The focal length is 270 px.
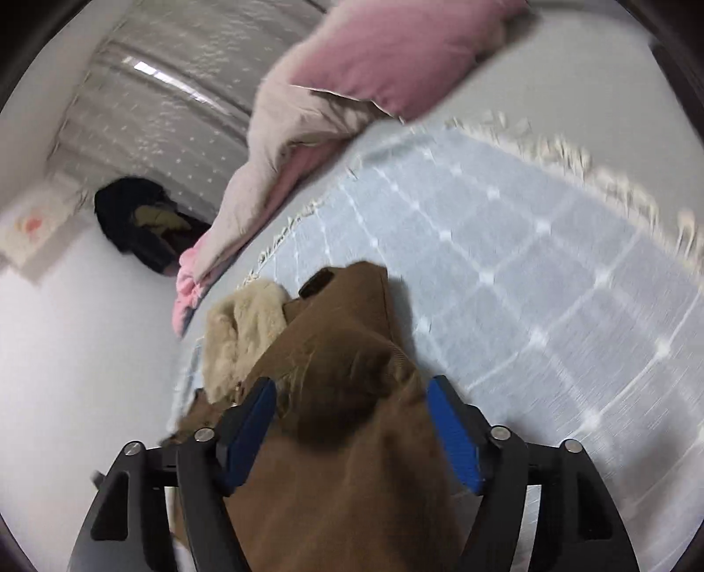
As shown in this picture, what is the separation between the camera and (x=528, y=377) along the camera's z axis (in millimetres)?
155

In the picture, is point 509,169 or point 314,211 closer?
point 509,169

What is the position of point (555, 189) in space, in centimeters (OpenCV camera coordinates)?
(18.9, -11.0, 18.8)

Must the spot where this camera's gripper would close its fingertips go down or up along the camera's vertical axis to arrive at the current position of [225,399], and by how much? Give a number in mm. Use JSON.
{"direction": "down", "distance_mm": 106}

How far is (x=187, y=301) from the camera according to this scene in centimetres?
85.9

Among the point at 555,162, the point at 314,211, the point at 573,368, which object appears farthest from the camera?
the point at 314,211

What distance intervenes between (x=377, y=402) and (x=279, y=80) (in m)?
0.732

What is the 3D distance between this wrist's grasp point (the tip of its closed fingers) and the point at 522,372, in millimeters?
120

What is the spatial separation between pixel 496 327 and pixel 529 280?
0.047 metres

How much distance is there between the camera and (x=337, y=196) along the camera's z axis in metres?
0.462

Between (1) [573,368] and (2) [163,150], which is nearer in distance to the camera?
(1) [573,368]

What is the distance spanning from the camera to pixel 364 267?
25.8 cm

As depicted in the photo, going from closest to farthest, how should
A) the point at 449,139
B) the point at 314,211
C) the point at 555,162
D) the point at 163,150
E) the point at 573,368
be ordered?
the point at 573,368 < the point at 555,162 < the point at 449,139 < the point at 314,211 < the point at 163,150

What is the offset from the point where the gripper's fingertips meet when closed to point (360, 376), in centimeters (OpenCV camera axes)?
(0.3, 1.5, 6.3)

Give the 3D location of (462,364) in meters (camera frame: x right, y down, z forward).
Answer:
(0.083, 0.045, 0.195)

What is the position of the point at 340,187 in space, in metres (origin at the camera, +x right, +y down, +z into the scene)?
(-0.025, -0.217, 0.468)

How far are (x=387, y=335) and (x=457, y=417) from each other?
13.4cm

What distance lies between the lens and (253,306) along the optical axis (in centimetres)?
39.2

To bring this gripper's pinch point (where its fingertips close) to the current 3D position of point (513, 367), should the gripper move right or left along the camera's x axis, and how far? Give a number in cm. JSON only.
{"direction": "right", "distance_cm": 11.1}

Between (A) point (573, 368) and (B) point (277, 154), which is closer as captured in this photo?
(A) point (573, 368)

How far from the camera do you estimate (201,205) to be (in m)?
1.598

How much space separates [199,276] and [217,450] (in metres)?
0.838

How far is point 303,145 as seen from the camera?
537 mm

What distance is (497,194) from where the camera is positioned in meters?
0.234

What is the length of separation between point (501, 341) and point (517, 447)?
131 millimetres

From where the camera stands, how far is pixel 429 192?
304 millimetres

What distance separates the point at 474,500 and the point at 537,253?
194 mm
